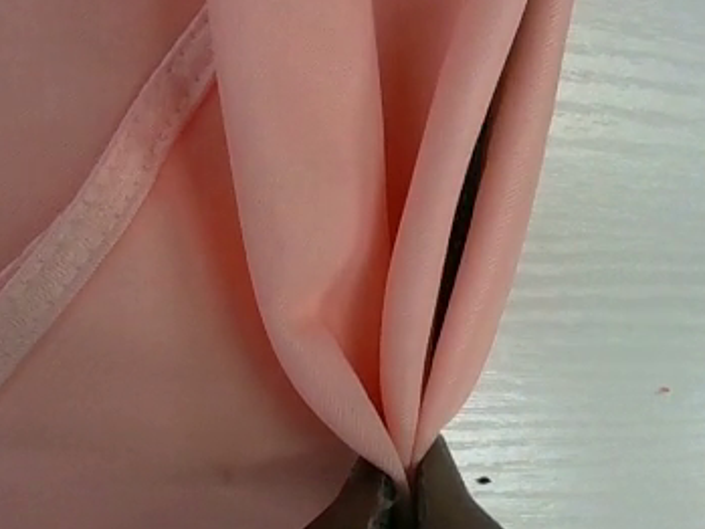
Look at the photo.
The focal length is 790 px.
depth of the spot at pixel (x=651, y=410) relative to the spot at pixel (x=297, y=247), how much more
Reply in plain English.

From the camera, the spot at pixel (x=651, y=410) is more distant than the spot at pixel (x=297, y=247) by 3.0 centimetres.

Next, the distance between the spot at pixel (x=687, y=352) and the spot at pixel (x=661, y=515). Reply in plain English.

The distance separating the spot at pixel (x=687, y=352) and the spot at pixel (x=661, y=515) is roughly 3.7 centimetres.

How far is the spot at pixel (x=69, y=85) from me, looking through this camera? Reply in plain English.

Relative to the camera, the spot at pixel (x=69, y=85) sits at a depth of 13.5 centimetres.

